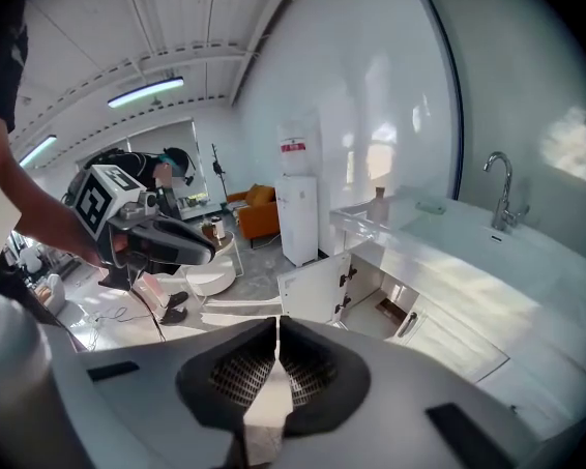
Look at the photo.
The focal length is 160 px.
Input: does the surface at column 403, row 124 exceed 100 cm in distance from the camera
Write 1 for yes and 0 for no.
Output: 0
